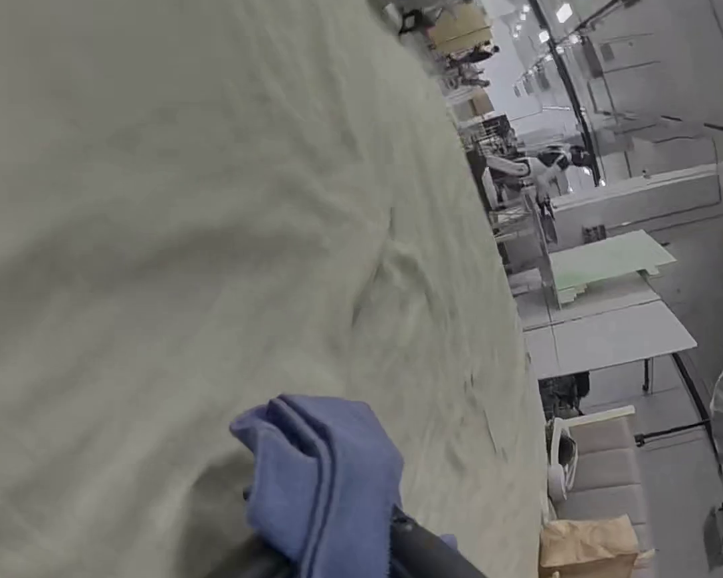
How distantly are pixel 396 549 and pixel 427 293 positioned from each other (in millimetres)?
263

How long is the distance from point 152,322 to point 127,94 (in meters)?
0.079

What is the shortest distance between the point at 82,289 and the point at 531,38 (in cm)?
751.8

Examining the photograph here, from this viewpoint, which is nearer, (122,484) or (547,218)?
(122,484)

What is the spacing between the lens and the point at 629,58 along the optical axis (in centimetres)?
496.5

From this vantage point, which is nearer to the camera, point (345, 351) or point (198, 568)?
point (198, 568)

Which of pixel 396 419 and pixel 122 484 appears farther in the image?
pixel 396 419

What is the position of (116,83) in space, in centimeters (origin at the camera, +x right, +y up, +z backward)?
(-7.9, 7.2, -9.8)

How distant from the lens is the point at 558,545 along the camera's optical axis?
679mm

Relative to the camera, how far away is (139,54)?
10.9 cm

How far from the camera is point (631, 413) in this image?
1.205m

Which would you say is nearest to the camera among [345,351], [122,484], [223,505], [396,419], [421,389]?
[122,484]

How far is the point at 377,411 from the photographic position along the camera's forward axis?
19.9cm

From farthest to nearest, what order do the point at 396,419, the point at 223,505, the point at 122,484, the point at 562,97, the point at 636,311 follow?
the point at 562,97 > the point at 636,311 > the point at 396,419 > the point at 223,505 > the point at 122,484

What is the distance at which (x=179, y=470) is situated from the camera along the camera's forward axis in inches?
3.52

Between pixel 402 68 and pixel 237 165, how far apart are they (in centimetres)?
54.0

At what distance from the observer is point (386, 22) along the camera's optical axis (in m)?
0.621

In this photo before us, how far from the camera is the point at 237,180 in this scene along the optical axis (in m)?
0.144

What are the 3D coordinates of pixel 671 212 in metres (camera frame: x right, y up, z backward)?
(4.966, 1.410, -4.776)

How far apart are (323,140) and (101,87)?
14.4 centimetres

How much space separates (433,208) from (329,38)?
0.728 feet

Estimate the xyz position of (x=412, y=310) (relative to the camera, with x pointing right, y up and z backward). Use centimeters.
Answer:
(3.9, -1.6, -28.3)

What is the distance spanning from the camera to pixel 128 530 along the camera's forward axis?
69 mm
